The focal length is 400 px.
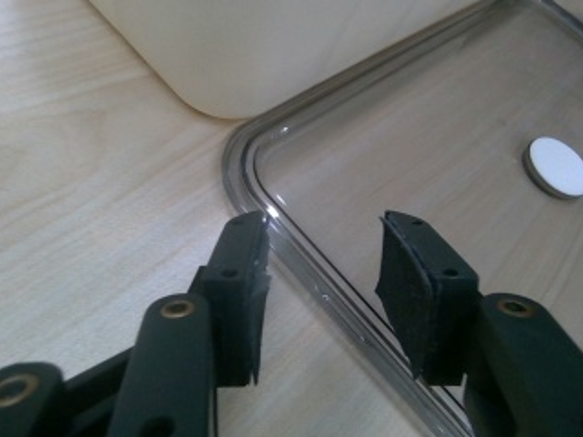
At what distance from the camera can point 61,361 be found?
0.110 metres

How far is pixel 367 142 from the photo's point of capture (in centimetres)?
18.1

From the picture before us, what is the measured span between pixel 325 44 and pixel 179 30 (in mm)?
57

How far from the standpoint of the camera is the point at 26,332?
0.363 feet

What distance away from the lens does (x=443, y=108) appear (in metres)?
0.209

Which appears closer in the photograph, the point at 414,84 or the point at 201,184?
the point at 201,184

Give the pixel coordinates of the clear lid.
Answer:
[447, 172]

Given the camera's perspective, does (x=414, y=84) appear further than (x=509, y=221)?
Yes

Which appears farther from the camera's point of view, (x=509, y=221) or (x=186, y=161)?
(x=509, y=221)

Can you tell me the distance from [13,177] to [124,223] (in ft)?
0.128

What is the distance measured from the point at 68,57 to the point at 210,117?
61mm

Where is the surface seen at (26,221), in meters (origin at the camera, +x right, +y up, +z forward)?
(-0.085, -0.001, 0.124)

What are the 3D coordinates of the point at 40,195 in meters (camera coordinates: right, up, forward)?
(-0.083, 0.008, 0.129)

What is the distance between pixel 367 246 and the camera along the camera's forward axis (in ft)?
0.511

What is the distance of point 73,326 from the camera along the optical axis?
4.52 inches

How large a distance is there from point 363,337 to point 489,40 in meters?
0.221

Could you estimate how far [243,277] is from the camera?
7.5cm

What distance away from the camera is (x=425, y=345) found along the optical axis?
0.255ft
